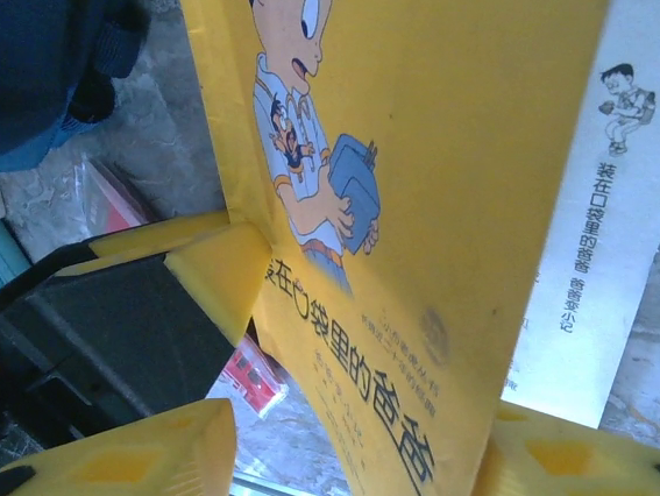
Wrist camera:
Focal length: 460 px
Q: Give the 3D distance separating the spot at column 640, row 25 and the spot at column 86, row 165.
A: approximately 27.0cm
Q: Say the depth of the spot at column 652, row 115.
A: approximately 9.2cm
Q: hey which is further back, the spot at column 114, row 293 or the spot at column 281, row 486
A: the spot at column 281, row 486
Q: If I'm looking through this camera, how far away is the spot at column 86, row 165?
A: approximately 26.5cm
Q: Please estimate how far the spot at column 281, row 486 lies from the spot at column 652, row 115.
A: approximately 32.7cm
